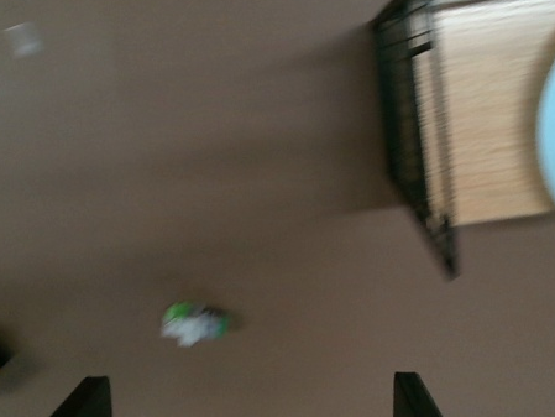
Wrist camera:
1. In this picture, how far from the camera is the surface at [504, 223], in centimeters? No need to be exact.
Around 50 cm.
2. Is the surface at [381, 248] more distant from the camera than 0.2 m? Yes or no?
yes
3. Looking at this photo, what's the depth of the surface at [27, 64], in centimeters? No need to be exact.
Maybe 50 cm.
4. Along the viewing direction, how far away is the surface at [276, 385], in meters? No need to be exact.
Around 0.58 m.
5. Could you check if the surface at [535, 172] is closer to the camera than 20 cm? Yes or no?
no
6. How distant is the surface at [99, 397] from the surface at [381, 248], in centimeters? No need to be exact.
Around 41 cm.
